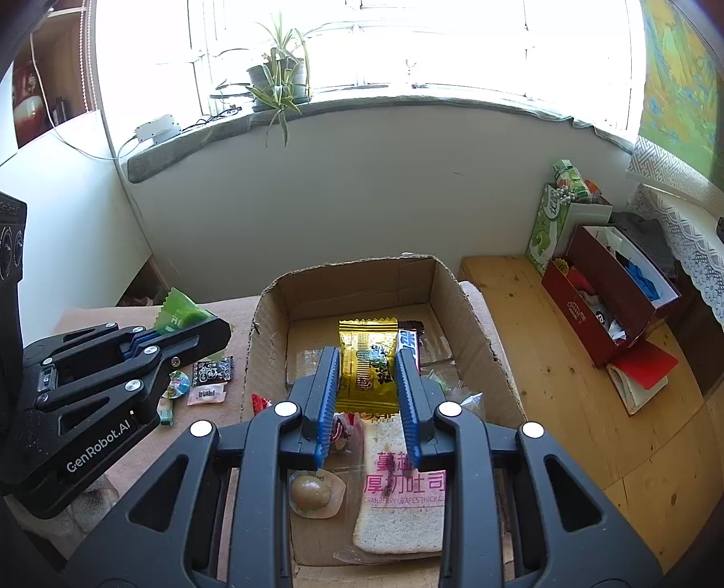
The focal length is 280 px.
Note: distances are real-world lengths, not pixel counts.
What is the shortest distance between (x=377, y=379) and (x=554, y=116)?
0.744 metres

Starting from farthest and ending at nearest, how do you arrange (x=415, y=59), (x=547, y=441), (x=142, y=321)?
1. (x=415, y=59)
2. (x=142, y=321)
3. (x=547, y=441)

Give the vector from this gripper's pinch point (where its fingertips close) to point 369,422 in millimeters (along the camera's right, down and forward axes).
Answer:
(3, 56, 43)

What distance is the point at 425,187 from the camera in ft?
2.060

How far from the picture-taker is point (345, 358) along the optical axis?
11.7 centimetres

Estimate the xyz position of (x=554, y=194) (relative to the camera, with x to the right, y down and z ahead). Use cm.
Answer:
(48.8, -23.4, 56.3)

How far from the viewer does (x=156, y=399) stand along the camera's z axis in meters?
0.075

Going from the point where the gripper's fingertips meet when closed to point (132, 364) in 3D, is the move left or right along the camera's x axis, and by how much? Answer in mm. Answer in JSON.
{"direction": "left", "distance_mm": 93}

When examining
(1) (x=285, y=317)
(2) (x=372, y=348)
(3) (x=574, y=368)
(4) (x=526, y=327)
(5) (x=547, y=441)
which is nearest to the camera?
(5) (x=547, y=441)

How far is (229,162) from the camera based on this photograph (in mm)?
556

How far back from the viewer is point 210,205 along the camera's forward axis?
24.55 inches

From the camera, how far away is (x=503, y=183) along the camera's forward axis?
61.4 centimetres

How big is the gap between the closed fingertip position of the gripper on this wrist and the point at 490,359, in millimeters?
105

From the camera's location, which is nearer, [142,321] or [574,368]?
[142,321]

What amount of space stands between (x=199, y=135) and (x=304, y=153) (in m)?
0.270

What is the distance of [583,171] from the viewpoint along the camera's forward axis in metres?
0.556

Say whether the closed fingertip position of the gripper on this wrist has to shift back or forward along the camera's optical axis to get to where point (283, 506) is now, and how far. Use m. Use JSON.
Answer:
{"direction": "back", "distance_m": 0.082}

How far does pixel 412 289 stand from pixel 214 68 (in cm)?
143.7

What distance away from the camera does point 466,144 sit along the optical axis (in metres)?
0.552

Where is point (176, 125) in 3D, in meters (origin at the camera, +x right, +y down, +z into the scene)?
(-0.539, -0.462, 0.570)

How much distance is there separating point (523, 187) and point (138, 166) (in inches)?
41.03

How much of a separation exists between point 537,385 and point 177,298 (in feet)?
1.931

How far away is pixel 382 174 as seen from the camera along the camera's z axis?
1.980ft

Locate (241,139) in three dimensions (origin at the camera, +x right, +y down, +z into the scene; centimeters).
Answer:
(-27.4, -33.1, 52.3)

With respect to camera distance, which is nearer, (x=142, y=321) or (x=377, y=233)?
(x=142, y=321)

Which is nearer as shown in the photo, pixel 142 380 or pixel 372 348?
pixel 142 380

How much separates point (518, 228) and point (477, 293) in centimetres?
53.3
